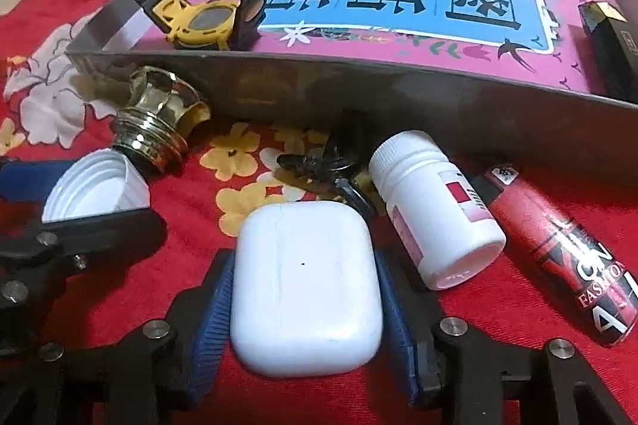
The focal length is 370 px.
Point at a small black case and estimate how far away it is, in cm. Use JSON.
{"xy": [616, 53], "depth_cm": 10.5}
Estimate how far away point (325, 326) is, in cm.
8.8
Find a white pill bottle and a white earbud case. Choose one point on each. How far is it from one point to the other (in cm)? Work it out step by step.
White pill bottle: at (434, 208), depth ~ 9.4 cm
White earbud case: at (306, 285), depth ~ 9.8 cm
Offset across the image ~ 4.1 cm
Depth offset = 9.8 - 9.4 = 0.4 cm
Total distance = sqrt(offset across the image**2 + depth offset**2) = sqrt(4.1**2 + 0.4**2) = 4.1 cm
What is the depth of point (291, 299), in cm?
9.5
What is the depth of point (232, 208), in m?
0.134
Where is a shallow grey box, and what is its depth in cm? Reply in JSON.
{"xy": [434, 106], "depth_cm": 11.0}
